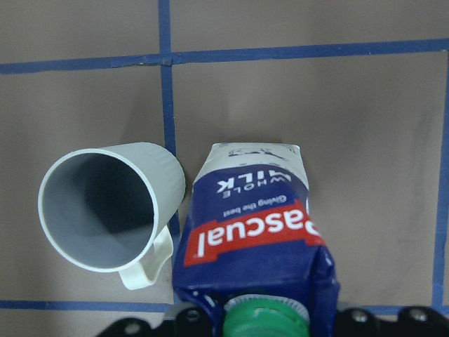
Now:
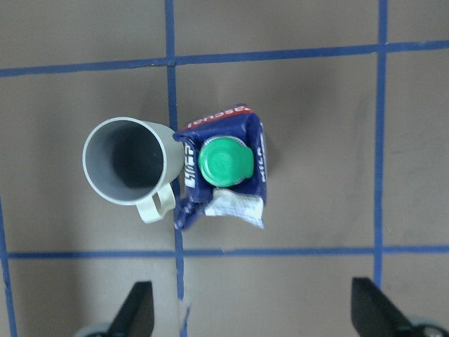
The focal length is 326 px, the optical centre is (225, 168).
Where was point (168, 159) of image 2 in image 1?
[160, 211]
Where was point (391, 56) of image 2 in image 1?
out of view
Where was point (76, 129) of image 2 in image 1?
[42, 148]
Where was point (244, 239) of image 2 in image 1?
hidden
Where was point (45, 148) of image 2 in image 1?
[4, 172]
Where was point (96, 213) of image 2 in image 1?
hidden
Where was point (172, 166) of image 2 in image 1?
[167, 212]
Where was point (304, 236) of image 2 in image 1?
[340, 289]
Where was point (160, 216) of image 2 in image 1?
[150, 283]
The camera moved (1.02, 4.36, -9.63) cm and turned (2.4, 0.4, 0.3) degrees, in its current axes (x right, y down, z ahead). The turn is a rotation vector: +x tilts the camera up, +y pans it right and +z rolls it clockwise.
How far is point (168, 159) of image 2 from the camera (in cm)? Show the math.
Match in image 1: (160, 211)
Lens distortion: small
With the camera's turn undone = (160, 211) rotated by (-2.4, -0.4, -0.3) degrees = (157, 225)
Disparity in y = 225 − 159 = 66 px
Pixels from centre = 225 − 168 = 57 px
Depth = (focal length × move down − pixels from centre × move ahead) / disparity = (326 × 4.36 − 57 × (-9.63)) / 66 = (1421.36 − (-548.91)) / 66 = 1970.27 / 66 = 29.9 cm
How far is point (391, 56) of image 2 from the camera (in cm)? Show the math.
Match in image 1: out of view, so can't triangulate
Estimated depth ≈ 36.3 cm
